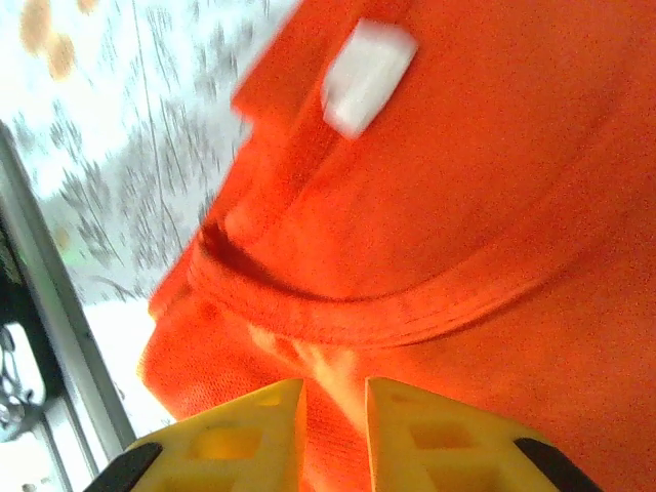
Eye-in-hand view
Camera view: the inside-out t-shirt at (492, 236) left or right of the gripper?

right

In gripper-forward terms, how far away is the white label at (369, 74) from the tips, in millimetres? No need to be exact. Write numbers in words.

forty-seven millimetres

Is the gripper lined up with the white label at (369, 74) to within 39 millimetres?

nope

